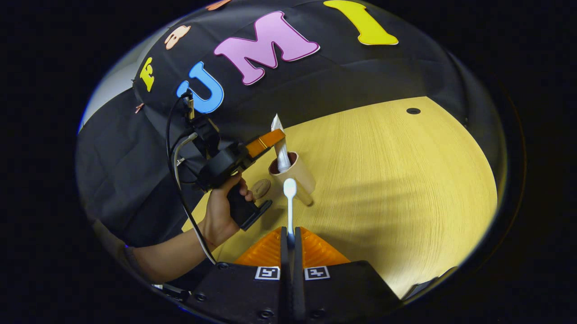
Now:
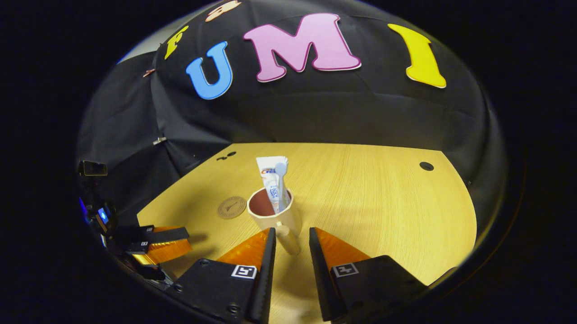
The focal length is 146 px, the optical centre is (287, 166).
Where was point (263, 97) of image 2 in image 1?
[254, 96]
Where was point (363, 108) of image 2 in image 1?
[338, 80]
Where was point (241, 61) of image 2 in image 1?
[223, 74]
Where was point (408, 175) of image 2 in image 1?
[397, 123]
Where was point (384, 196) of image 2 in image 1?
[379, 143]
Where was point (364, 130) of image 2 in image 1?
[348, 97]
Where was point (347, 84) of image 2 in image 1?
[316, 65]
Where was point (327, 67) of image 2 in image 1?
[295, 57]
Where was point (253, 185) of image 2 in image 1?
hidden
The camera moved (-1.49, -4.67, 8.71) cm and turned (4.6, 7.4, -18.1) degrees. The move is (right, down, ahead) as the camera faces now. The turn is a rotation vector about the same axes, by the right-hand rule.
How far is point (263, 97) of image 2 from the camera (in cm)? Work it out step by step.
Same point in image 1: (254, 96)
Lens distortion: too large to triangulate
Depth: about 48.0 cm
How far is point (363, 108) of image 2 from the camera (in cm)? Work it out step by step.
Same point in image 1: (338, 80)
Lens distortion: too large to triangulate
Depth: about 38.2 cm
